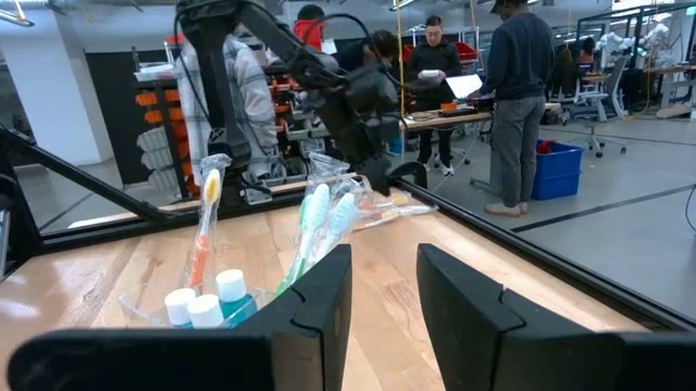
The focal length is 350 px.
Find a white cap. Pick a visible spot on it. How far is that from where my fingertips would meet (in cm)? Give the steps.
Where the fingertips would meet: at (384, 257), depth: about 10.9 cm
White cap: at (203, 305), depth: about 25.4 cm
Forward = object depth - fingertip depth = 25.4 - 10.9 = 14.5 cm
Right of the fingertips: about -11.7 cm
Down from the fingertips: about 6.1 cm
Distance = sqrt(forward^2 + right^2 + down^2) = sqrt(14.5^2 + (-11.7)^2 + 6.1^2) = 19.6 cm
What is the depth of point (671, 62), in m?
4.272
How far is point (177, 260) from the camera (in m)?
0.551
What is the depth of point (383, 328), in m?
0.358
